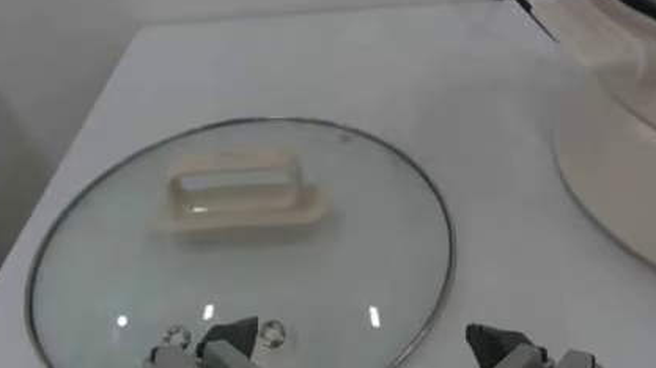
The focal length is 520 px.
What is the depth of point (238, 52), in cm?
55.0
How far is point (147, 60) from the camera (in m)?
0.550
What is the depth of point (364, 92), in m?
0.477
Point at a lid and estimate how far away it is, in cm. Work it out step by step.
Position in the image: (276, 220)
Endpoints: (27, 309), (448, 215)
Size in pixels = √((448 - 27)² + (309 - 215)²) = 431 px
True size ≈ 26.9 cm
Depth = focal length × true size / size in pixels = 520 × 26.9 / 431 = 32.5 cm
